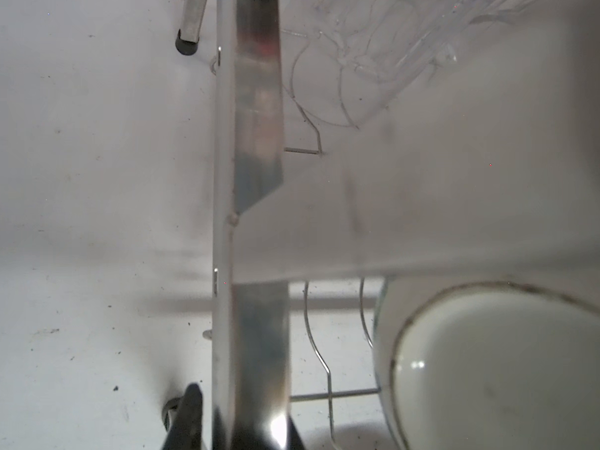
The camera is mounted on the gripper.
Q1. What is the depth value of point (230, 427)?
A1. Looks like 6.4 centimetres.

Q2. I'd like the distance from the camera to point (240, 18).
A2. Somewhere near 7.4 centimetres.

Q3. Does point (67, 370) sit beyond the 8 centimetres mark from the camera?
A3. yes

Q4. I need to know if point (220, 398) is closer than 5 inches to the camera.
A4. yes

